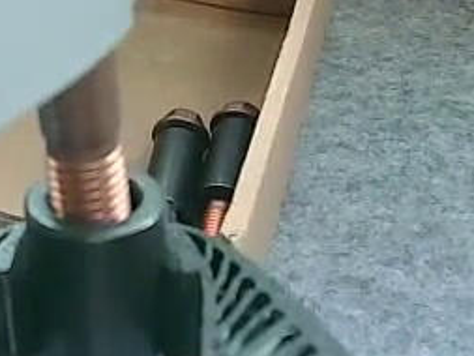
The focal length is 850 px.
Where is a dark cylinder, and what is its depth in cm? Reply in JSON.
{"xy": [90, 276], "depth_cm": 11.1}
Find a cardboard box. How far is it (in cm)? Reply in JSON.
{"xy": [237, 12], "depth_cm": 38.3}
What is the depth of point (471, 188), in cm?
29.3
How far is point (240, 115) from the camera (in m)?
0.304
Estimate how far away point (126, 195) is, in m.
0.113
